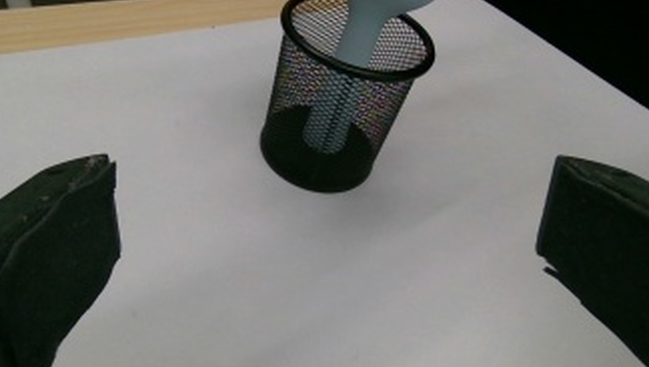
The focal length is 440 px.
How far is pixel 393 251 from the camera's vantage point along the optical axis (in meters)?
0.273

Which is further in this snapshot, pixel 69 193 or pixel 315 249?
pixel 315 249

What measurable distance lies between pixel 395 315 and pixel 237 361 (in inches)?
3.54

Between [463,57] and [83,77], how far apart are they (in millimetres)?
369

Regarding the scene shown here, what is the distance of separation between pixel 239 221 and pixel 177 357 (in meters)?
0.084

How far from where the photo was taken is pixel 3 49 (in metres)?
0.327

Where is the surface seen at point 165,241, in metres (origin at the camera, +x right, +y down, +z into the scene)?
(-0.088, 0.032, 0.235)

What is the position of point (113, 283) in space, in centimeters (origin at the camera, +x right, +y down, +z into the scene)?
(-10.6, 5.0, 21.2)

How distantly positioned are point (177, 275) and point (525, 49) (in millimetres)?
484

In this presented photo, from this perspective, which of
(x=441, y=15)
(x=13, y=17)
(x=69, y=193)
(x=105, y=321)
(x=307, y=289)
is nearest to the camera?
(x=69, y=193)

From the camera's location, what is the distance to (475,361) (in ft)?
0.784

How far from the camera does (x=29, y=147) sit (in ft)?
0.821

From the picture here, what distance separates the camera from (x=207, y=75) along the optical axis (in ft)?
1.114

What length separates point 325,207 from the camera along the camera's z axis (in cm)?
28.2

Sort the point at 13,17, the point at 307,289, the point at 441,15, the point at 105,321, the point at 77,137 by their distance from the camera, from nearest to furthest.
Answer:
the point at 105,321 < the point at 307,289 < the point at 77,137 < the point at 13,17 < the point at 441,15

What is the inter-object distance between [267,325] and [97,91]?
0.676 ft

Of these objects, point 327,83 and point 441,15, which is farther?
point 441,15

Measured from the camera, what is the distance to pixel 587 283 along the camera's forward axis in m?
0.083

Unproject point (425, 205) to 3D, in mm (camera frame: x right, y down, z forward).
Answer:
(70, 15, 307)

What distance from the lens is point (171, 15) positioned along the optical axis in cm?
42.1

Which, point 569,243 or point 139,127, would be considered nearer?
point 569,243

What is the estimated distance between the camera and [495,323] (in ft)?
0.847

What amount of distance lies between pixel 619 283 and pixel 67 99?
0.316 meters
